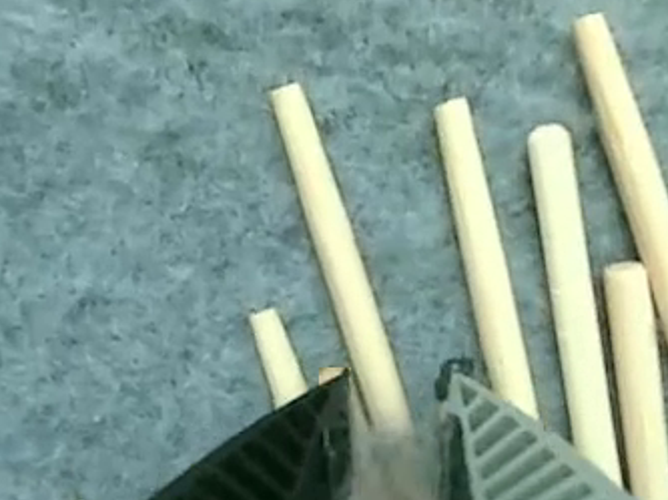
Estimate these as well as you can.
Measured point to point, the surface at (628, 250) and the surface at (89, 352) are 7.6 cm apart.
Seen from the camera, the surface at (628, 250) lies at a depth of 12.1 cm.
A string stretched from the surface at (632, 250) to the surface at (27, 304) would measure 8.4 cm.
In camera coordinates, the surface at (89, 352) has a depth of 12.9 cm.
